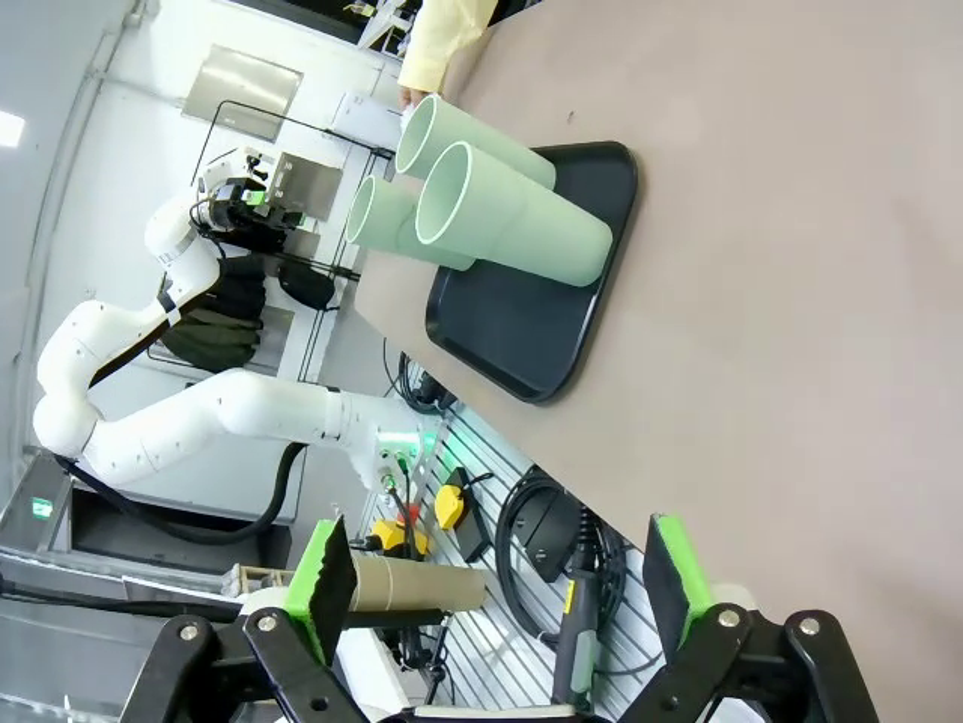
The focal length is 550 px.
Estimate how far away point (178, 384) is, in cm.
393.1
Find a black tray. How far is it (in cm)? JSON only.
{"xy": [516, 324], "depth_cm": 57.3}
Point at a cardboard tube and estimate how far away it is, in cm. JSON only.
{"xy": [393, 583], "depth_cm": 68.9}
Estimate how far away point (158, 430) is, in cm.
76.7
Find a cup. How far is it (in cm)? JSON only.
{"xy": [483, 210], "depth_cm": 39.1}
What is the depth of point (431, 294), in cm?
75.1
